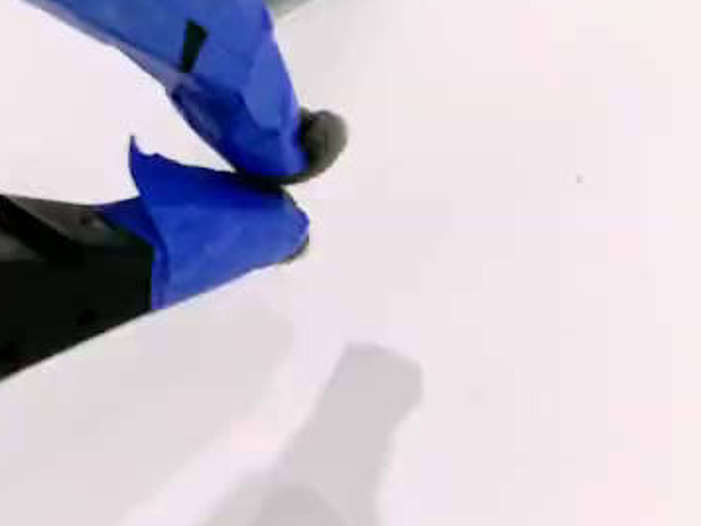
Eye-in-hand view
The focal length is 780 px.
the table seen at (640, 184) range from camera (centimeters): 14.3
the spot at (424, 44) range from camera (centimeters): 19.5
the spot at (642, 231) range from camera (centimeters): 13.6
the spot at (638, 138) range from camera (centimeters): 14.9
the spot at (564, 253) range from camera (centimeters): 14.1
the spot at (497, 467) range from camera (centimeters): 12.1
